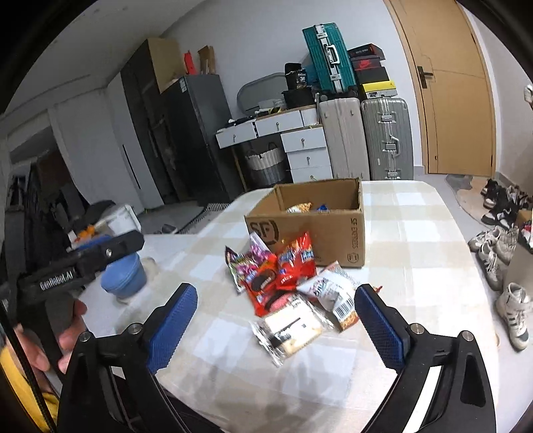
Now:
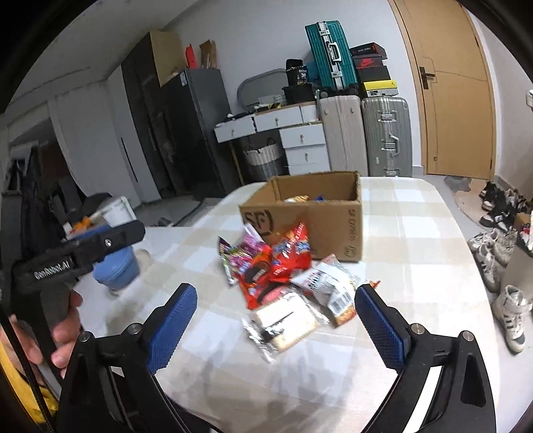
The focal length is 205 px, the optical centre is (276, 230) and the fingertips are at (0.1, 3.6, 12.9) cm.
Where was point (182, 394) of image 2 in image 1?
[190, 397]
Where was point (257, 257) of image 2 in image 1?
[263, 266]
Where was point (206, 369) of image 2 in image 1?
[212, 372]
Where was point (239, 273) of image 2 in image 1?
[246, 281]
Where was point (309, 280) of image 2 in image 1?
[315, 288]
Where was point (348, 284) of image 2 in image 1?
[351, 290]
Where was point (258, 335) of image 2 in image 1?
[266, 341]
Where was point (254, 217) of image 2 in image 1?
[259, 226]
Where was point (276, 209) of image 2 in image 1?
[281, 219]
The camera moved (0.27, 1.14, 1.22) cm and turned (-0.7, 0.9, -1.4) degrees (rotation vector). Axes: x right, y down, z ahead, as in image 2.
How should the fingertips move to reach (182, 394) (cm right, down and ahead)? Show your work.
In image 1: (190, 397)
Lens distortion: too large to triangulate
Estimated depth ≈ 19.4 cm
Right of the camera ≈ -13.2 cm
Down from the camera ≈ 23.1 cm
From the fingertips = (right, down, depth) − fingertips = (-13.2, 23.1, 19.4) − (0.1, 3.6, 12.9) = (-13.3, 19.5, 6.5) cm
Would the fingertips close on that exact spot? no
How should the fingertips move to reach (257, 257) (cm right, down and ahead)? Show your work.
In image 1: (263, 266)
Lens distortion: small
Without the rotation = (263, 266) rotated by (0.7, -0.9, 1.4) degrees = (259, 263)
Parallax in y = 263 − 257 = 6 px, too small to triangulate
Estimated depth ≈ 36.4 cm
Right of the camera = (x − centre x) × depth ÷ focal length = (257 − 276) × 36.4 ÷ 205 = -3.4 cm
Down from the camera = (y − centre y) × depth ÷ focal length = (257 − 230) × 36.4 ÷ 205 = 4.8 cm
From the fingertips = (right, down, depth) − fingertips = (-3.4, 4.8, 36.4) − (0.1, 3.6, 12.9) = (-3.5, 1.2, 23.5) cm
Would the fingertips close on that exact spot? no
